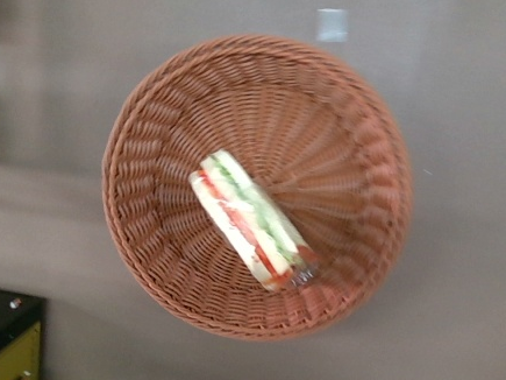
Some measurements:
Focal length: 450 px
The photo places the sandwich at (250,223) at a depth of 39.5 cm.
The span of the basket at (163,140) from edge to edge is 29.4 cm.
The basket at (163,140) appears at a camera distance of 45.9 cm.
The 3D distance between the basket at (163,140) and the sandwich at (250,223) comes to 14.2 cm.
